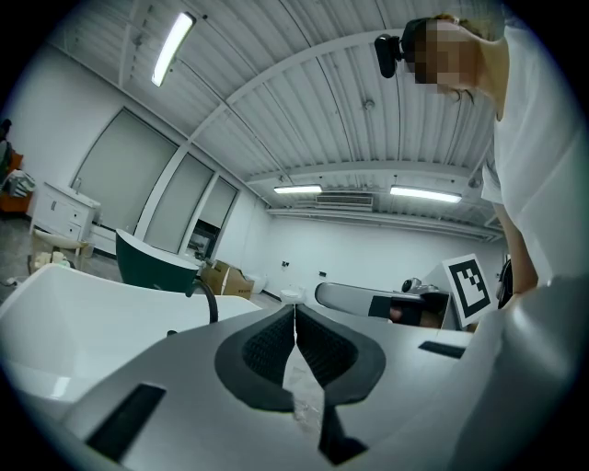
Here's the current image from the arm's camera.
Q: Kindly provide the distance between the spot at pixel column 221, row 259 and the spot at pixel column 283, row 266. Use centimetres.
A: 169.9 cm
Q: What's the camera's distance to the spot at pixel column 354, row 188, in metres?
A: 2.639 m
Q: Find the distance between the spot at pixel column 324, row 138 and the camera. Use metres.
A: 1.808 m
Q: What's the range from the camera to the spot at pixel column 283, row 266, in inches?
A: 152.4 in
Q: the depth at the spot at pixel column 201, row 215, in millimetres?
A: 2941 mm
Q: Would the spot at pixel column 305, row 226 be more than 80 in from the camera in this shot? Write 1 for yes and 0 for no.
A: 1
